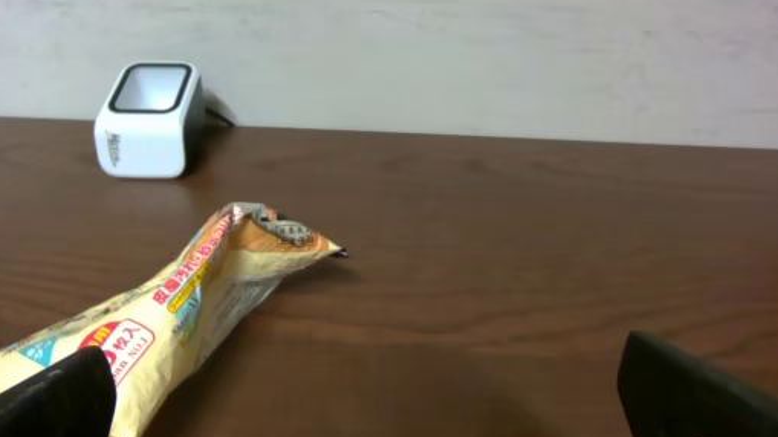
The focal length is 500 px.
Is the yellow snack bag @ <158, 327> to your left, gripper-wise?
yes
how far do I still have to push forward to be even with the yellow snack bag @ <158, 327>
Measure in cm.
11.6 centimetres more.
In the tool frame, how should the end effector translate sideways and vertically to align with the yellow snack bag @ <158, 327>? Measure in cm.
Move 9.4 centimetres left and 7.9 centimetres down.
